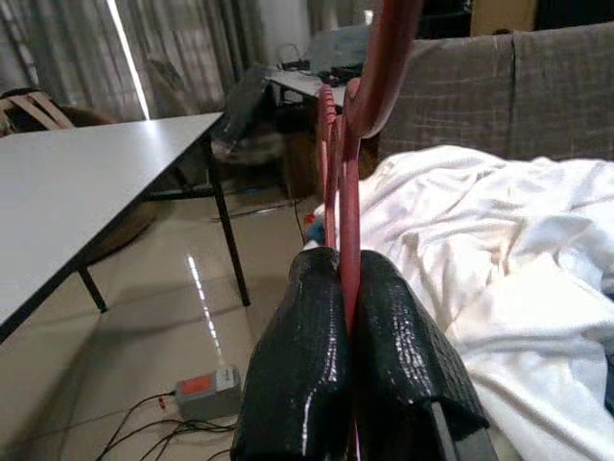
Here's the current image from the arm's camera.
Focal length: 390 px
The point at (455,316) vs the point at (599,400): how much deeper into the scene is the first, in centimetres?
Answer: Roughly 4.1 cm.
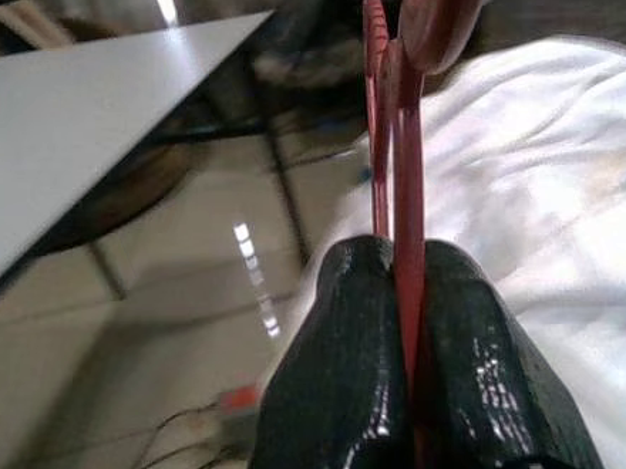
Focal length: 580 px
The point at (554,51) vs the point at (376,353): how much deeper into the scene is the first, in centimetres?
Answer: Roughly 27.6 cm.
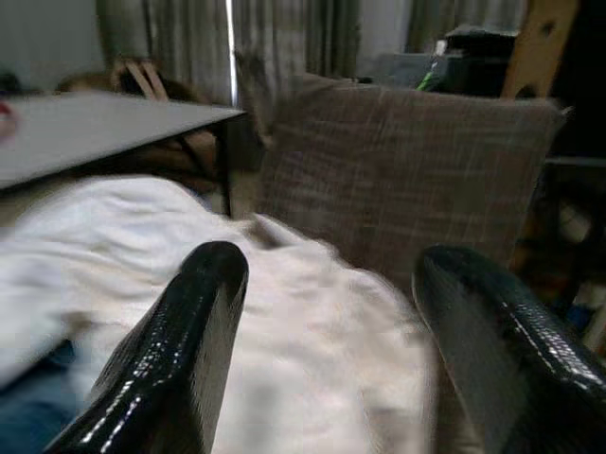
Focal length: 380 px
The point at (525,154) vs the point at (36,314): how much deeper into the scene is the first, in centimetres?
Answer: Roughly 15.1 cm.
